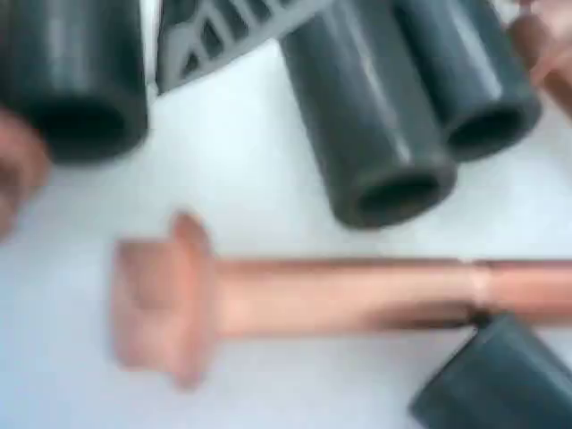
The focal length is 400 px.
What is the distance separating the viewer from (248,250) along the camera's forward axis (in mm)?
155

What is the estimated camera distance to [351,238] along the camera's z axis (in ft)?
0.496

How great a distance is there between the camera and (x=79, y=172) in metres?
0.141

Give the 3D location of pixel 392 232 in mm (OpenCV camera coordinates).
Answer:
(36, 7, 150)

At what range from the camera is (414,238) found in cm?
15.1

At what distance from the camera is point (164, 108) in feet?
0.432

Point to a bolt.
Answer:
(339, 295)

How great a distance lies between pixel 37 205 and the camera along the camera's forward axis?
0.147 metres

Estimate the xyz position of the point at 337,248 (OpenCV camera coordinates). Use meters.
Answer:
(0.016, 0.013, 0.154)

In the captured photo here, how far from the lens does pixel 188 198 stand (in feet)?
0.477

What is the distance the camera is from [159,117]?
0.436 feet
